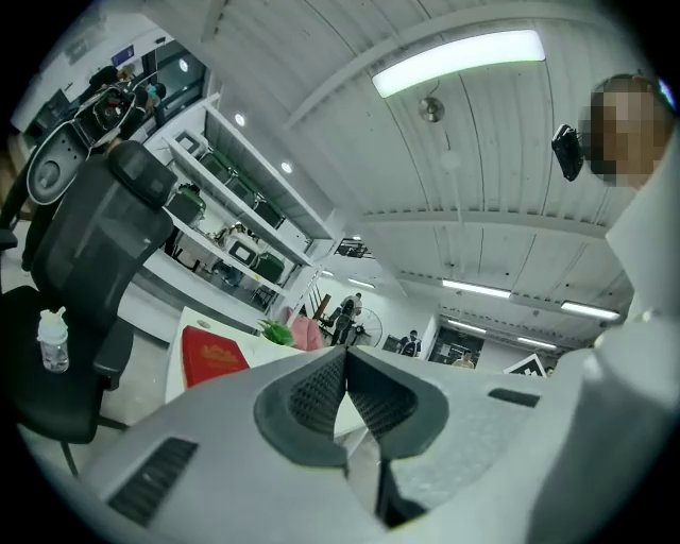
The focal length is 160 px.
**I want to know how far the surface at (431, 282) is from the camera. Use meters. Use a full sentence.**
The distance between the lens and the surface at (431, 282) is 3.47m.

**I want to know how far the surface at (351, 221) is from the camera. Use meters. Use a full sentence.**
The distance between the lens and the surface at (351, 221) is 2.70m.

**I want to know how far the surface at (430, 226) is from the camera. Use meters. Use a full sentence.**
The distance between the lens and the surface at (430, 226) is 2.23m.

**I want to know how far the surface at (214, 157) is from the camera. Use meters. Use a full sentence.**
The distance between the lens and the surface at (214, 157) is 0.95m.

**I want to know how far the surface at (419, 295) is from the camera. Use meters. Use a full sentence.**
The distance between the lens and the surface at (419, 295) is 4.53m.

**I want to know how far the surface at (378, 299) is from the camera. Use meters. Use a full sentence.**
The distance between the lens and the surface at (378, 299) is 5.10m.

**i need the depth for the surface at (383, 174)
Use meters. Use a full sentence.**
The estimated depth of the surface at (383, 174) from the camera is 1.90m.

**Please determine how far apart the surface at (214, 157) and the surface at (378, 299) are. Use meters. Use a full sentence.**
In the real scene, the surface at (214, 157) and the surface at (378, 299) are separated by 5.09m, point to point.

